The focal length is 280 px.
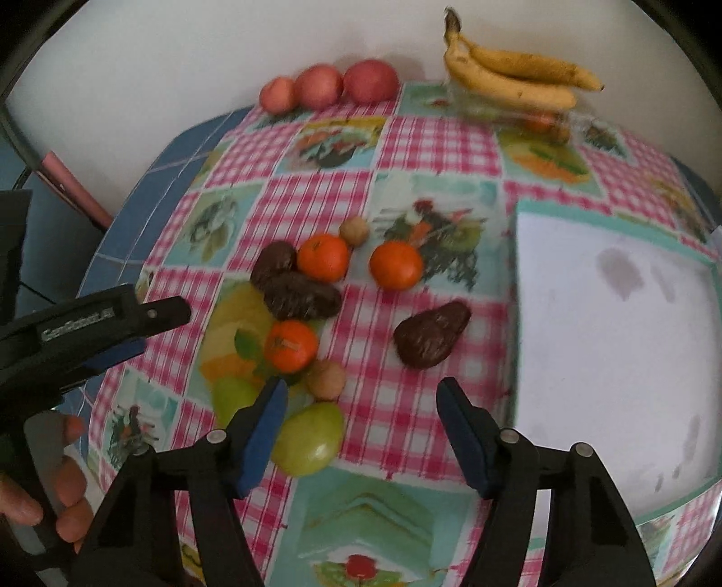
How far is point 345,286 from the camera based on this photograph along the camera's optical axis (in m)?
0.210

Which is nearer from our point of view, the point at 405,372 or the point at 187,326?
the point at 405,372

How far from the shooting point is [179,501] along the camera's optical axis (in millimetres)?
155

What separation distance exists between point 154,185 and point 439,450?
2.022ft

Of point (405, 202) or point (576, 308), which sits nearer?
point (576, 308)

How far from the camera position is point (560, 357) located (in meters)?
0.150

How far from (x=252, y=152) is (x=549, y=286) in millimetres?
382

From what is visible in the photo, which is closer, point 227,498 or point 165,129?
point 227,498

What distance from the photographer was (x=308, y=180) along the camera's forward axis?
10.50 inches

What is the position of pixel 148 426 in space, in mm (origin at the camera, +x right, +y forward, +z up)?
(-208, 196, -113)

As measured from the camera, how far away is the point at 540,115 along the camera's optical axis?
0.198 metres

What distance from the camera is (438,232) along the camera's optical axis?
21.0 cm

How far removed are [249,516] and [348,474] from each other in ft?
0.282

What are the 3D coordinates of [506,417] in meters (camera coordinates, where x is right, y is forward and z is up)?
(0.093, 0.149, -0.068)

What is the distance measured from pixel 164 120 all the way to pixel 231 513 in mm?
820

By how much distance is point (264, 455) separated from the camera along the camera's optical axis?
77 millimetres

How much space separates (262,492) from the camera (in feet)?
0.518

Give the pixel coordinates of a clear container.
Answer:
[532, 117]
